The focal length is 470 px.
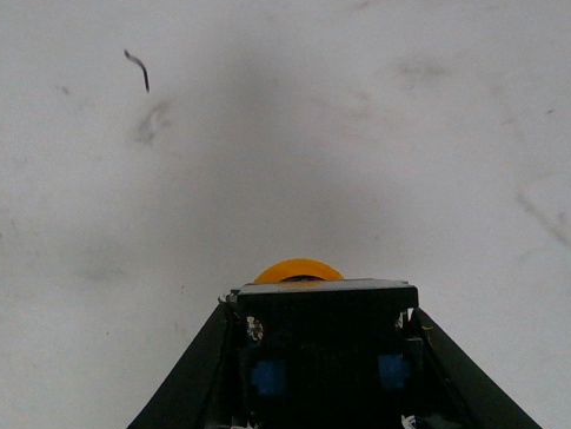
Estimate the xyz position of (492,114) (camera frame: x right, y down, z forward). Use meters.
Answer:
(0.131, -0.063, 0.298)

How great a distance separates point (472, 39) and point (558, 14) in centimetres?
6.8

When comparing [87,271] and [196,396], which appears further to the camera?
[87,271]

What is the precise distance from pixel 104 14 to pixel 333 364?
30.8 cm

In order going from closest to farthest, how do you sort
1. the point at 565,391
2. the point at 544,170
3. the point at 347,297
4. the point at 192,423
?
the point at 192,423 < the point at 347,297 < the point at 565,391 < the point at 544,170

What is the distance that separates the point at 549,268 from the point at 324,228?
0.129 metres

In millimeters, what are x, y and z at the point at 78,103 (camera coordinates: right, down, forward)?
(-130, -70, 289)

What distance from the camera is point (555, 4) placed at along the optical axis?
32.9cm

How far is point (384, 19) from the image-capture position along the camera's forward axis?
1.046 feet

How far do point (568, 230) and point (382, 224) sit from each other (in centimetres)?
10.9

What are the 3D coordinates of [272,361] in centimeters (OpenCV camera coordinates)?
(-0.2, 2.6, 8.4)

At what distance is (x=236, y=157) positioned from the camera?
28.1 cm

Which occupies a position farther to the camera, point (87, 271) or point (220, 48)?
point (220, 48)

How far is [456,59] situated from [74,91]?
0.249 meters

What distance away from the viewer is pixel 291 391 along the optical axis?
0.084 metres

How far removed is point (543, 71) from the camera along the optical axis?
31.0 cm

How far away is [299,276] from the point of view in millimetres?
123

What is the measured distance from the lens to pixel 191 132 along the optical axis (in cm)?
28.5

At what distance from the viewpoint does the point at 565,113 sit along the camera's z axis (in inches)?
11.85

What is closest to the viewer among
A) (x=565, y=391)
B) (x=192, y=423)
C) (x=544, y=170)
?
(x=192, y=423)

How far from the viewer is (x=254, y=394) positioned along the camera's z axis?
0.273 ft

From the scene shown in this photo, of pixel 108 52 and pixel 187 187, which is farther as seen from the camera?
pixel 108 52

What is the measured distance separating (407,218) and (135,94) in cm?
18.3
